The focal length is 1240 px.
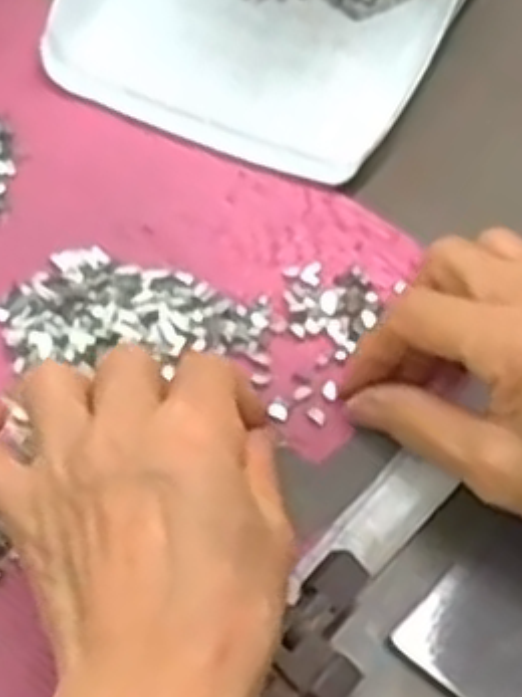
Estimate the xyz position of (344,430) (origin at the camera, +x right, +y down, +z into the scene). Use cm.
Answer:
(2.8, 2.8, 42.7)

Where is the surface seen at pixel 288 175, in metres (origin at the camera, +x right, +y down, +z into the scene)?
(0.010, -0.067, 0.487)

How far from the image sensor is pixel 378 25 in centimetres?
53.1

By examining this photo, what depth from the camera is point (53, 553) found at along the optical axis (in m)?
0.342

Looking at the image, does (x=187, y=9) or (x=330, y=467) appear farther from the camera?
(x=187, y=9)

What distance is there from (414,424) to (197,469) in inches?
3.80

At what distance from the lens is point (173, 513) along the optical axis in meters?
0.328

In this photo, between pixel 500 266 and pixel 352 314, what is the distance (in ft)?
0.209

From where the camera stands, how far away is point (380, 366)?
0.414 metres

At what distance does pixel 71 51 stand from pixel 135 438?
0.231m

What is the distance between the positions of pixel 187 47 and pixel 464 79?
0.381ft

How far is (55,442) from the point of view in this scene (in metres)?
0.356

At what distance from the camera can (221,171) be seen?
48.9 centimetres

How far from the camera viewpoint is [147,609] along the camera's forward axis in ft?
1.044

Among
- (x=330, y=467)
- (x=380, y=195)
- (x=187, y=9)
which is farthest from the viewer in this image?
(x=187, y=9)

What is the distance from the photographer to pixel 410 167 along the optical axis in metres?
0.501

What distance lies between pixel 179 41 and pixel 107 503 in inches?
10.19

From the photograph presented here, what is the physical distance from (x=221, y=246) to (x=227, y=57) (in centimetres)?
10.1

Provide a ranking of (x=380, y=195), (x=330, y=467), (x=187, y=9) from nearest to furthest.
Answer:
(x=330, y=467) → (x=380, y=195) → (x=187, y=9)

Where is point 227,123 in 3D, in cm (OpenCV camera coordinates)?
(-1.4, -9.0, 50.2)

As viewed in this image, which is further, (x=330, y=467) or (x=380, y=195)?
(x=380, y=195)

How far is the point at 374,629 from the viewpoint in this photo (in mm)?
406
